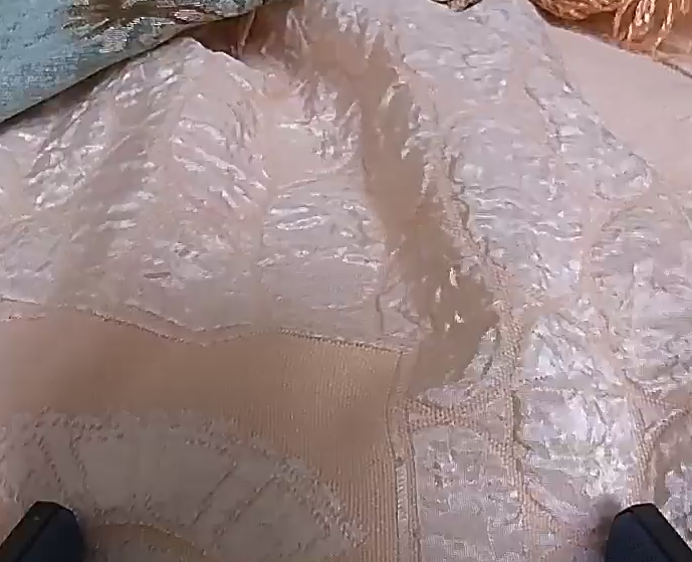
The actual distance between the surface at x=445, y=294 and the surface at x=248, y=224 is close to 4.7 cm.
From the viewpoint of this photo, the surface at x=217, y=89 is 15.4 cm away.
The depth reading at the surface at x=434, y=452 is 9.9 cm.
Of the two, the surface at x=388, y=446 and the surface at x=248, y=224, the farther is the surface at x=248, y=224.
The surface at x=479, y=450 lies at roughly 9.8 cm from the camera.
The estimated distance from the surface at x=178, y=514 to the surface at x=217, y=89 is 10.6 cm.
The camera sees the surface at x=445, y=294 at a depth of 11.1 cm.
